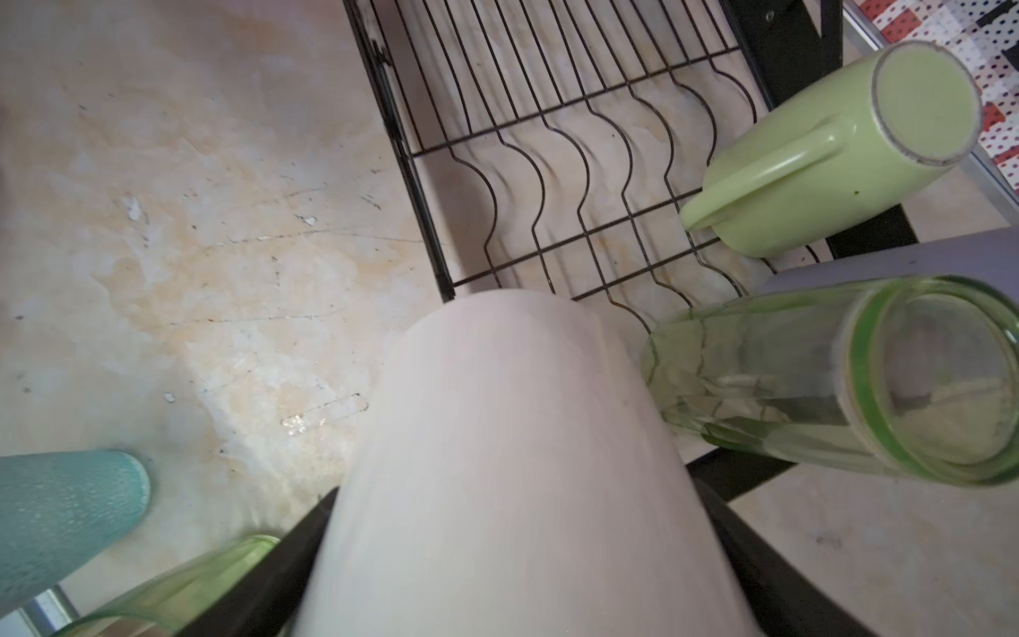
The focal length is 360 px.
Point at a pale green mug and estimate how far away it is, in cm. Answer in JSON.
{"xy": [827, 165], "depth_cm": 18.3}
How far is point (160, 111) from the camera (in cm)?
26.3
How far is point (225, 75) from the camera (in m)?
0.270
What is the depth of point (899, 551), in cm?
27.4
